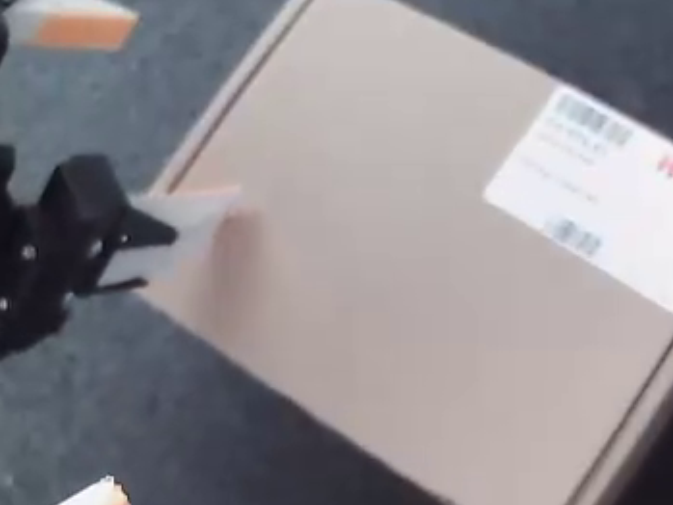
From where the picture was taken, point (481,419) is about two hundred eighty-nine millimetres away.
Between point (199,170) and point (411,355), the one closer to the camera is point (411,355).
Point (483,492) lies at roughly two hundred eighty-one millimetres from the camera.
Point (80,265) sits two hundred ninety-six millimetres from the camera.
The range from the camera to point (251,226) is three hundred thirty-four millimetres.
